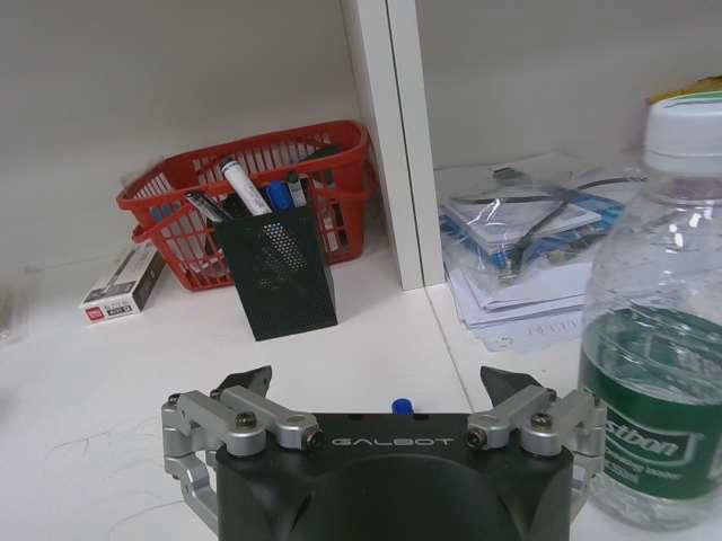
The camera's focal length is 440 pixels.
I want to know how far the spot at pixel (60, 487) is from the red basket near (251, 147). 40.5 centimetres
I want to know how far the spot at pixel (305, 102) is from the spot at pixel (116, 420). 40.3 centimetres
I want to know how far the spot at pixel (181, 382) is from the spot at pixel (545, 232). 32.3 centimetres
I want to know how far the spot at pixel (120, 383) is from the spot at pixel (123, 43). 38.2 centimetres
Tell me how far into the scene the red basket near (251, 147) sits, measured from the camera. 55.1 centimetres
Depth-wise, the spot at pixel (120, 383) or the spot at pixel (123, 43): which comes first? the spot at pixel (120, 383)
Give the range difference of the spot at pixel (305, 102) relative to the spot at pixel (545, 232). 16.9 centimetres
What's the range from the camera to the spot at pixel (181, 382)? 34.9 centimetres
